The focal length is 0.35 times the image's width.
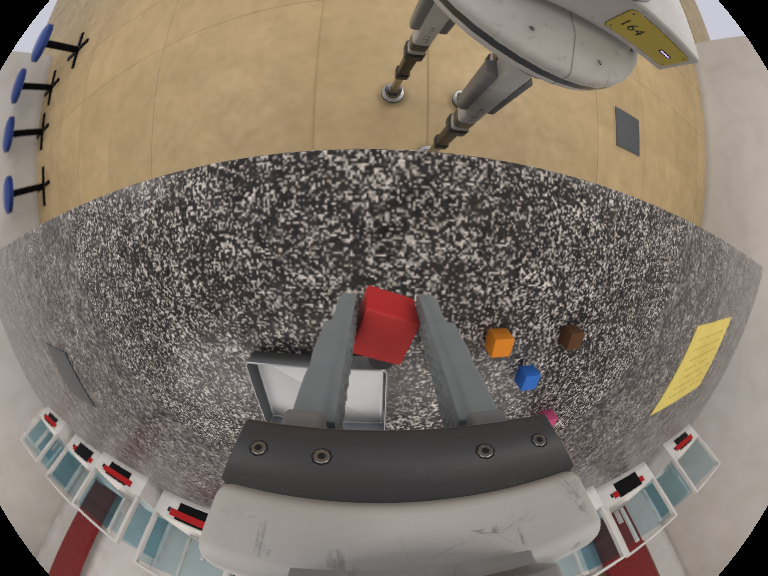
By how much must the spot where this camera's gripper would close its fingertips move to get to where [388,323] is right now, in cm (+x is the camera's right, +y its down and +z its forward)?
(0.1, 0.8, -2.1)

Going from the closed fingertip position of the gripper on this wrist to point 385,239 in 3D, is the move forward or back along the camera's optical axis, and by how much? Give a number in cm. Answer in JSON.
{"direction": "forward", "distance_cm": 16.3}

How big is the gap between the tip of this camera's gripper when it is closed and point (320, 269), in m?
0.199

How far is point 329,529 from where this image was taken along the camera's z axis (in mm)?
33

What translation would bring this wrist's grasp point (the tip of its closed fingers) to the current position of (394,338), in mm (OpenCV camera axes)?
(4, 18, -17)

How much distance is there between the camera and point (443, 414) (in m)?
0.090

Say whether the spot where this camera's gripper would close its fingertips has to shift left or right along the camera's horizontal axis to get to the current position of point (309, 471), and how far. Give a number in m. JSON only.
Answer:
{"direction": "left", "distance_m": 0.018}

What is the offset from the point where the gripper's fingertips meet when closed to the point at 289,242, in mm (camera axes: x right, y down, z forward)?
(-125, -71, 161)

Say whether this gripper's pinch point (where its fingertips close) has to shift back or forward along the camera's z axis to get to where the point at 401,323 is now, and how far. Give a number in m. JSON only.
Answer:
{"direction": "back", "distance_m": 0.021}

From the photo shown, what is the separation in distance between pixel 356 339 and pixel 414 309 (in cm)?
4.0

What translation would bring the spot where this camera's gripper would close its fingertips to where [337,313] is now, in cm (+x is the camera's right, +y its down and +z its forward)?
(-2.6, 0.2, -3.0)

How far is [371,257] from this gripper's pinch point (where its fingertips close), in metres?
0.180

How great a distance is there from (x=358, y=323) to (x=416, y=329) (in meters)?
0.034

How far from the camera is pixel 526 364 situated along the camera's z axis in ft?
1.363

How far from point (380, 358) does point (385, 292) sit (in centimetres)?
4.2

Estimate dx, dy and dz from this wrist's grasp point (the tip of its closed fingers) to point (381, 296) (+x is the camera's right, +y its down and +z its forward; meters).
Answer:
(-0.004, -0.006, -0.005)

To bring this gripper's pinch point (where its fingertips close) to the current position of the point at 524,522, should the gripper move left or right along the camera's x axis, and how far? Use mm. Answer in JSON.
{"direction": "right", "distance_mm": 24}

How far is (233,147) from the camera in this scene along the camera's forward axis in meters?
1.000

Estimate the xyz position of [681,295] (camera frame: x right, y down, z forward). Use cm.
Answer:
(78.1, 2.0, 38.0)

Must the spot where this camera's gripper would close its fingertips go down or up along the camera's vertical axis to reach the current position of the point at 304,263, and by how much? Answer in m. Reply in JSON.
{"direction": "up", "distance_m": 0.044}
